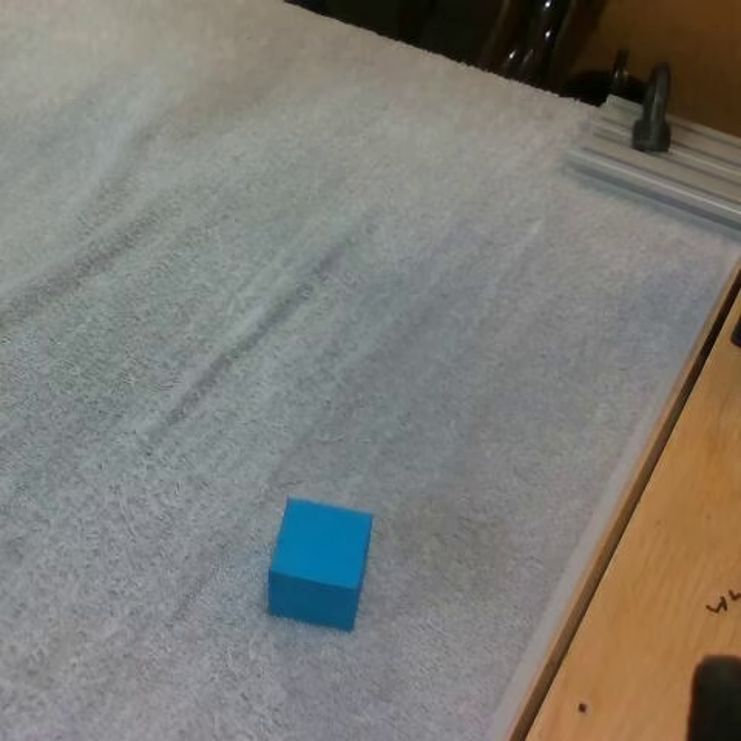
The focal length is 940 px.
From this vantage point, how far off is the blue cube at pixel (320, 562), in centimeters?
31.1 cm.
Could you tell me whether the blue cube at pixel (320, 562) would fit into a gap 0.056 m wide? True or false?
True.
